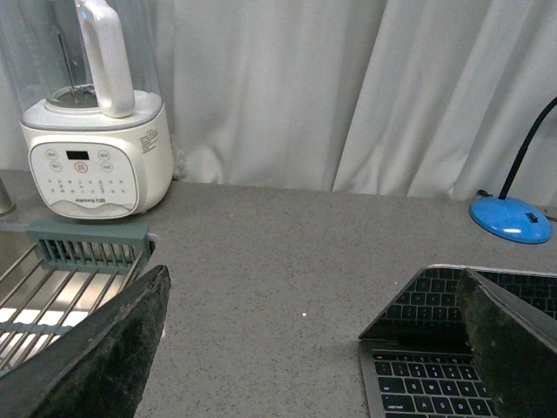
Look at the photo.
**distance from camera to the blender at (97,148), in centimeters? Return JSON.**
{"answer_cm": 49.5}

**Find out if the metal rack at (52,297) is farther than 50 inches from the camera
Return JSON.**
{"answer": false}

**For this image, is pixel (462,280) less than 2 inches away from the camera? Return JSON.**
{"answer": false}

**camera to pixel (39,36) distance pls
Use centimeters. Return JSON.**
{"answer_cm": 49.6}

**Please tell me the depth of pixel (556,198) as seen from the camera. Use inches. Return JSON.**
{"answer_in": 28.2}

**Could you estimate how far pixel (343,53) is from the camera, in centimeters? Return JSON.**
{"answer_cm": 57.1}

